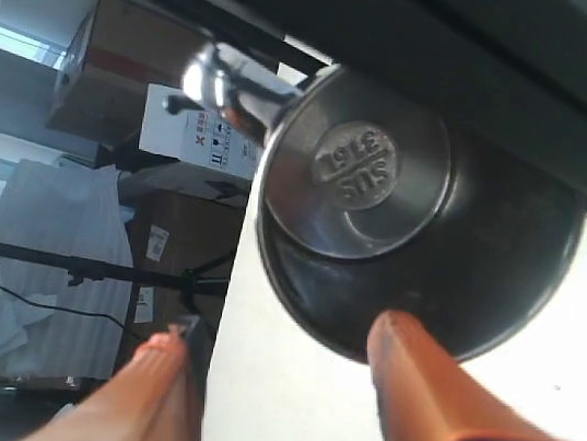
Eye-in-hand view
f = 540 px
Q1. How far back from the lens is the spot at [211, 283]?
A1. about 1.85 meters

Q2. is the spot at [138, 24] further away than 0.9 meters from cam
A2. yes

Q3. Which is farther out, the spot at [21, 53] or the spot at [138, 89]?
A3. the spot at [21, 53]

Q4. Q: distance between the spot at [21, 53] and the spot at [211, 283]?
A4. about 1.27 meters

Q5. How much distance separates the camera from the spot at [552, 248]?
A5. about 0.15 meters

